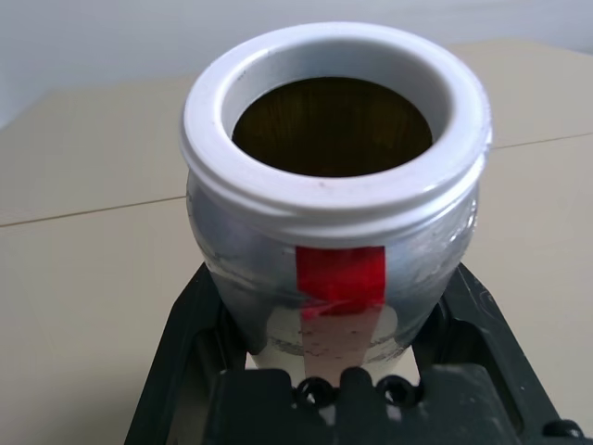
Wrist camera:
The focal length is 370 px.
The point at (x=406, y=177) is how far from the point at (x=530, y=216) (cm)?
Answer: About 37.6 cm, straight-line.
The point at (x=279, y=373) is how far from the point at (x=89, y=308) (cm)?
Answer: About 25.7 cm, straight-line.
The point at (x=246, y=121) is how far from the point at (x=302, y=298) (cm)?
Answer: About 3.8 cm, straight-line.
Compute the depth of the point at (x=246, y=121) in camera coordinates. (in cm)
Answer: 7.5 cm from the camera.
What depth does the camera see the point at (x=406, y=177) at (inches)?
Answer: Looks like 2.0 in.
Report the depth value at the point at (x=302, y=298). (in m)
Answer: Looks like 0.061 m.
